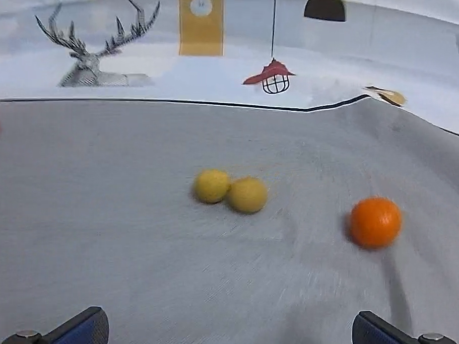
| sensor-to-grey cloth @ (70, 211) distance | 251 millimeters |
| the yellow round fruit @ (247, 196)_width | 27 millimeters |
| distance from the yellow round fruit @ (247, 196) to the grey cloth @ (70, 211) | 125 millimeters |
